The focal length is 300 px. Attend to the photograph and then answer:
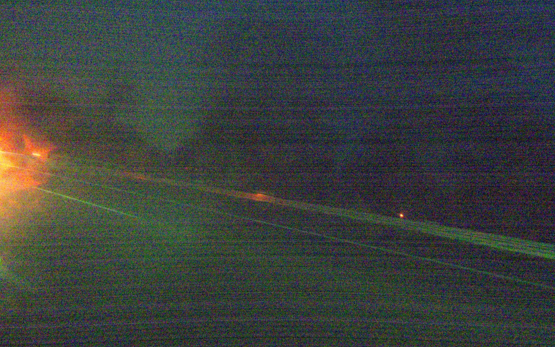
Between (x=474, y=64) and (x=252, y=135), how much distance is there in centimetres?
2464

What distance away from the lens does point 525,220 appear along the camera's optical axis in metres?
32.7

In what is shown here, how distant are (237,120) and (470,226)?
59.2ft

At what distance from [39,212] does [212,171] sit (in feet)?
226

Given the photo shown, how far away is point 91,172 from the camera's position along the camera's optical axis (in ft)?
110

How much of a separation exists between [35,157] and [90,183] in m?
16.9

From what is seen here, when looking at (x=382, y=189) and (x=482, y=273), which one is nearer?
(x=482, y=273)

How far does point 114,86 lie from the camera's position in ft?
154

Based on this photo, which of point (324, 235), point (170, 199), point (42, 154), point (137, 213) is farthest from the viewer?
point (42, 154)

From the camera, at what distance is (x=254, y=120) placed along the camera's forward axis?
25.8 metres

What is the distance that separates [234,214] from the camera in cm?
1157

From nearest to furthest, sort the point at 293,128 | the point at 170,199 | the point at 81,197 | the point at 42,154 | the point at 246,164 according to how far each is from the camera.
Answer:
1. the point at 81,197
2. the point at 170,199
3. the point at 293,128
4. the point at 246,164
5. the point at 42,154

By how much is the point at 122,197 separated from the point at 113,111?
41.2 metres

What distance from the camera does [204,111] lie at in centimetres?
2334

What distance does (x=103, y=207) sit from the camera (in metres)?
9.28

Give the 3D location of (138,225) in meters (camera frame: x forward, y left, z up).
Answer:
(7.34, 3.38, -1.22)

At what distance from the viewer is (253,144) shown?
83.5 feet

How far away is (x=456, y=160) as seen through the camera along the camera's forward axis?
1490 centimetres

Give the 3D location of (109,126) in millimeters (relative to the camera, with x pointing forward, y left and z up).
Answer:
(46919, 26025, 6972)

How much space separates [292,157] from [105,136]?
110 feet

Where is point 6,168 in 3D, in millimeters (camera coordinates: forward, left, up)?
(10498, 9367, 151)

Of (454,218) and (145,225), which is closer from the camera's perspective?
(145,225)

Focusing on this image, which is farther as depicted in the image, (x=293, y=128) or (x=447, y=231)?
(x=293, y=128)
